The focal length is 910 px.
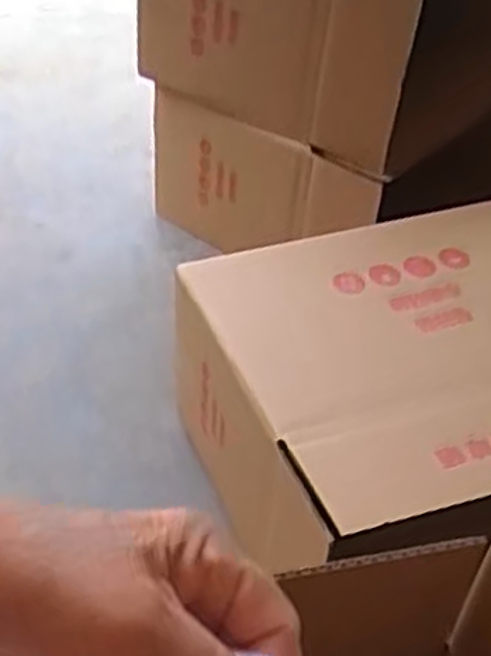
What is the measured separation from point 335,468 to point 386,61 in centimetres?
46.0

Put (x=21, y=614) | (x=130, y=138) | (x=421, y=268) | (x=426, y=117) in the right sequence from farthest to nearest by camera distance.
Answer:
(x=130, y=138)
(x=426, y=117)
(x=421, y=268)
(x=21, y=614)

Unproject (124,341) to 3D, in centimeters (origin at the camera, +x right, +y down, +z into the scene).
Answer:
(-14.0, 1.6, 105.8)

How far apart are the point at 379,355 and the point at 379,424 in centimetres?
8.2

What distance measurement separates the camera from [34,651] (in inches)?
10.46

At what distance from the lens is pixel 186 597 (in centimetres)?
27.7

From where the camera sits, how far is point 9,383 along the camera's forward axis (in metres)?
1.034

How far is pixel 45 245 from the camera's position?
1.211m

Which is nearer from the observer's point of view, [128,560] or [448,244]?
[128,560]

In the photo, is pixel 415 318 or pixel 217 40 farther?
pixel 217 40

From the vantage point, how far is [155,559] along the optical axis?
0.271 metres

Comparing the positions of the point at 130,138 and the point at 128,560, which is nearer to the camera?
the point at 128,560

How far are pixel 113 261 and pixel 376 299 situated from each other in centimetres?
45.6

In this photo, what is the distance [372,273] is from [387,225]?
0.254 feet

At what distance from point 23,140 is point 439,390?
3.009 feet

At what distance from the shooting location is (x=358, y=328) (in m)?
0.808

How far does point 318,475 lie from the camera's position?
66.4cm

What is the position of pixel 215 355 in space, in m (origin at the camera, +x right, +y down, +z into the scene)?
(-0.027, 0.025, 0.824)

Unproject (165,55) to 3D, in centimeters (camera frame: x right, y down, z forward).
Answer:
(-9.6, -31.6, 112.1)

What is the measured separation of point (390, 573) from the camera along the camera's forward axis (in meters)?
0.448

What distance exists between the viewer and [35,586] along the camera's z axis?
0.255m

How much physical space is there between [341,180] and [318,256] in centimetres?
17.4

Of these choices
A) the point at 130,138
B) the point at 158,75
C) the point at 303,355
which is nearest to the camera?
the point at 303,355
